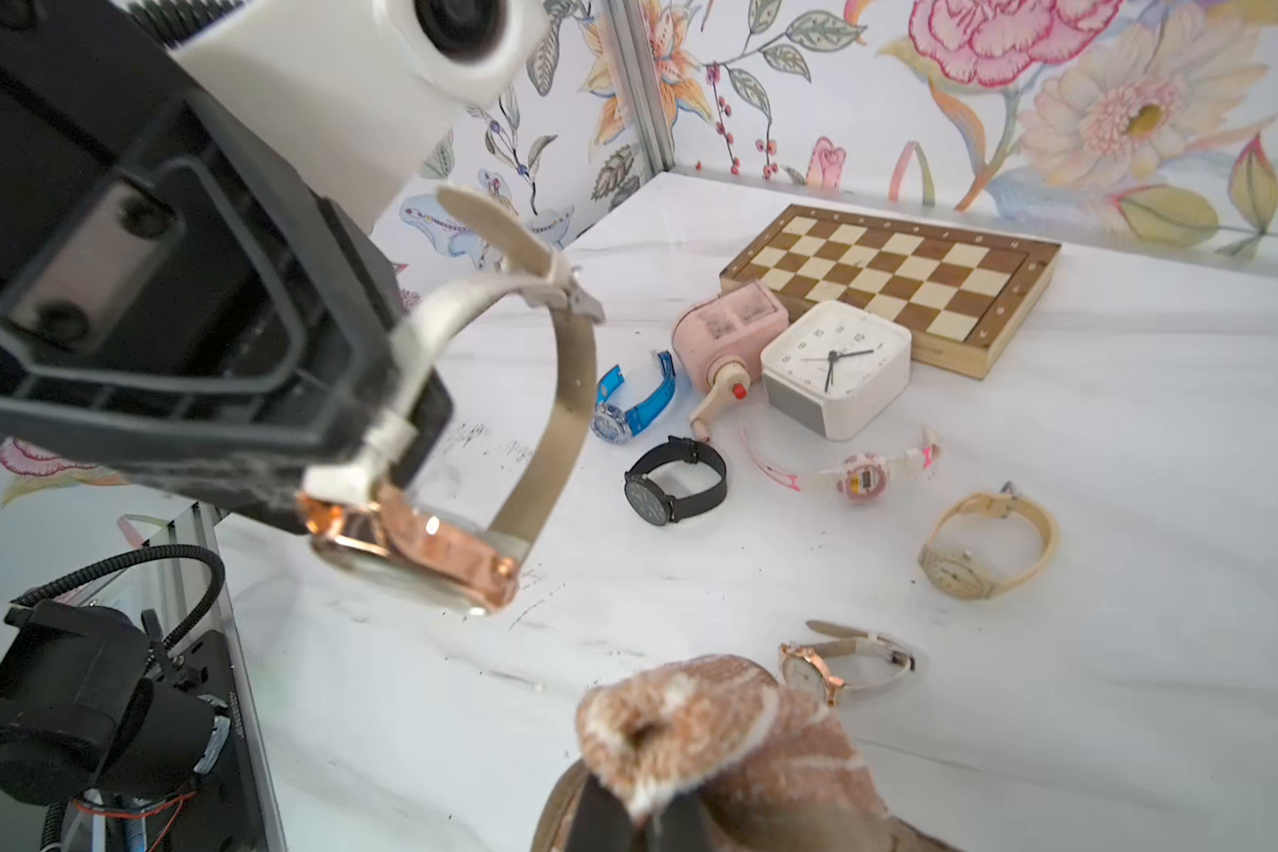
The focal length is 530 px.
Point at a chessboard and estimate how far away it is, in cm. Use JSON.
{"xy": [953, 281], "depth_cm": 41.5}
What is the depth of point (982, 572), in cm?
29.2
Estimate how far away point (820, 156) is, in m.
0.626
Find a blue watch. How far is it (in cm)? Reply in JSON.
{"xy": [616, 426], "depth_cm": 45.1}
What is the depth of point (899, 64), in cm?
50.8
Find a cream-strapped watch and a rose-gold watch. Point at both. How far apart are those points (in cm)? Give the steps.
Cream-strapped watch: at (963, 578), depth ~ 29.9 cm
Rose-gold watch: at (805, 669), depth ~ 29.4 cm
Difference across the image ~ 10.2 cm
Depth difference = 29.9 - 29.4 = 0.5 cm
Distance = sqrt(difference across the image**2 + depth difference**2) = sqrt(10.2**2 + 0.5**2) = 10.2 cm
